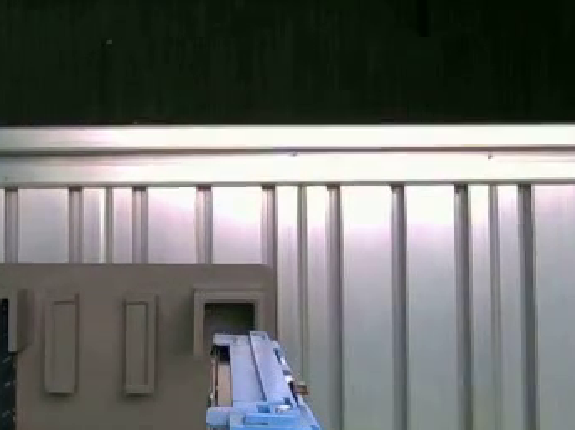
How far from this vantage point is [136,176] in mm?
400

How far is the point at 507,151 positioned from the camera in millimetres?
423

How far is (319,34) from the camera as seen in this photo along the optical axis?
1.243 meters

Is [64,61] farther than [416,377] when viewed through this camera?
Yes

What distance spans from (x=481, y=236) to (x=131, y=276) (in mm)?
216

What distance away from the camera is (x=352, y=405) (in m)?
0.412

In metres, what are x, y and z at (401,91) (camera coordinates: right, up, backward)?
(0.209, 0.231, -1.257)

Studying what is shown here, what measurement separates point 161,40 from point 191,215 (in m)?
0.891

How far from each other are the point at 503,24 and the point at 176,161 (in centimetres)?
104.5

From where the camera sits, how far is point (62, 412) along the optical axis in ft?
1.260

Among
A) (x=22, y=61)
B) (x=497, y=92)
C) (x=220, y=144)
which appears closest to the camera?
(x=220, y=144)

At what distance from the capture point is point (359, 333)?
1.356 feet

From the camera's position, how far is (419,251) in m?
0.418

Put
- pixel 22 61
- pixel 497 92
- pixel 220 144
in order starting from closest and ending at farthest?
1. pixel 220 144
2. pixel 22 61
3. pixel 497 92

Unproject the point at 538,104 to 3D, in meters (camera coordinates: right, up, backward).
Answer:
(0.466, 0.207, -1.283)

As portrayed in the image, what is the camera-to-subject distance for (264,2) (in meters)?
1.233

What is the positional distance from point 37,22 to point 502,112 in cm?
88.4

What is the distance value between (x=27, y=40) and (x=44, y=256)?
3.065ft

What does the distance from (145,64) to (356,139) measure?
0.886 metres

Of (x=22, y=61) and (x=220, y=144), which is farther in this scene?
(x=22, y=61)

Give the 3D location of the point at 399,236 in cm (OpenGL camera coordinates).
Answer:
(6.8, -1.3, -41.8)

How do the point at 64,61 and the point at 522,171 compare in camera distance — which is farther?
the point at 64,61

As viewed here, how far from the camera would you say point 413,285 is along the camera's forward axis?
0.417 metres
